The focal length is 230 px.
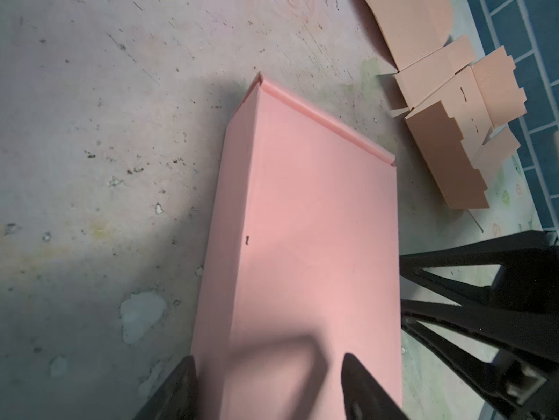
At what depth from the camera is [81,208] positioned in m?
0.099

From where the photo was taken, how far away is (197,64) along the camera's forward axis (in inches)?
5.68

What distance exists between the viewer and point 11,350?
78 mm

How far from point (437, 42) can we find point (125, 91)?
0.399 metres

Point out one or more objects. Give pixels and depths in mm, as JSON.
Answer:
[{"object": "box", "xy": [304, 218], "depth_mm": 108}]

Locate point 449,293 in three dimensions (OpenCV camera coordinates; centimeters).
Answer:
(12.6, 5.8, 17.6)

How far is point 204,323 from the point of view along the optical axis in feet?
0.334

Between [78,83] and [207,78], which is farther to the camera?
[207,78]

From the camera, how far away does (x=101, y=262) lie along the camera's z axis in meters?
0.098

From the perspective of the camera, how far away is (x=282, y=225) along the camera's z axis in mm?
101

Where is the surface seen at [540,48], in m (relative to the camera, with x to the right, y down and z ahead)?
(0.457, -0.262, 0.466)

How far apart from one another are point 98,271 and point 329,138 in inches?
4.96

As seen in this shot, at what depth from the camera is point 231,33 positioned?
163mm

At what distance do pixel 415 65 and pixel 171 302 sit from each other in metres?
0.345

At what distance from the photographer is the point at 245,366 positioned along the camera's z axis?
3.10 inches

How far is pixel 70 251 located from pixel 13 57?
0.080 m

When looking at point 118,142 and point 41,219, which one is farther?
point 118,142

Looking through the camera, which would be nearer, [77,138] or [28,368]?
[28,368]
